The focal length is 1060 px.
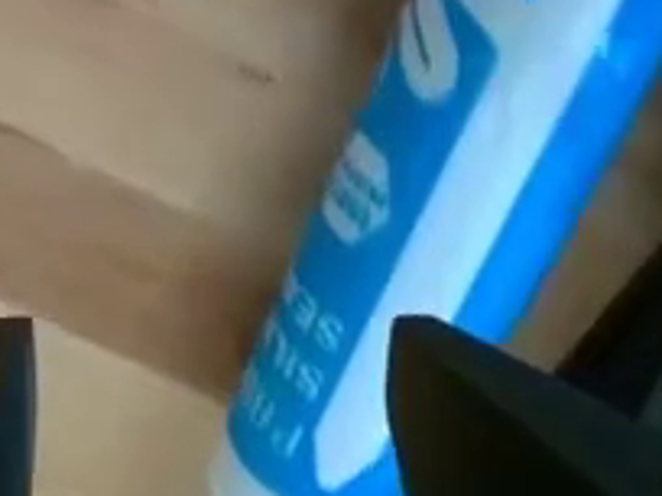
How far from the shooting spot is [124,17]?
22.1cm

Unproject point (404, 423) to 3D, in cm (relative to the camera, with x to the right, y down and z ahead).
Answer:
(0.6, 1.7, 10.4)

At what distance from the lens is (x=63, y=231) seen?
245 mm

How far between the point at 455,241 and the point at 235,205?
63mm

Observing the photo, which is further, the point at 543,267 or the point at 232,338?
the point at 232,338

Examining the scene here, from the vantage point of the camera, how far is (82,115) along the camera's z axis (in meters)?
0.231

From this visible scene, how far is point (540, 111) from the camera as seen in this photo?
0.192 metres

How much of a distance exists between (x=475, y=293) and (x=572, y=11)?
2.24 inches

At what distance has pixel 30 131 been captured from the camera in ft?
0.758

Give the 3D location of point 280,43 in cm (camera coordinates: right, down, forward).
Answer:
(-1.1, -4.5, 22.9)

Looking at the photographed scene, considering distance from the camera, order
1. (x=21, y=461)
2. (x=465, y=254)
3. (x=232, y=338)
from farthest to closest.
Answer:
1. (x=232, y=338)
2. (x=465, y=254)
3. (x=21, y=461)

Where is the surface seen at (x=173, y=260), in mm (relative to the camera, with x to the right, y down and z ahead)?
(-39, 3, 252)

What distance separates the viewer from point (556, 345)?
0.905 ft

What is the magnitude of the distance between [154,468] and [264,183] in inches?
3.54

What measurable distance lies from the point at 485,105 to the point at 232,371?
4.34 inches

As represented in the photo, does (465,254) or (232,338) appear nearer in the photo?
(465,254)

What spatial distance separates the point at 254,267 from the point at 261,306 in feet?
0.037

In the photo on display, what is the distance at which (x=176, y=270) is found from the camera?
0.254 meters

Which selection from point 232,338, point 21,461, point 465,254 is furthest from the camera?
point 232,338

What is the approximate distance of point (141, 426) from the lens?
0.906 feet

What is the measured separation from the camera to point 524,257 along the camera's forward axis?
0.688ft
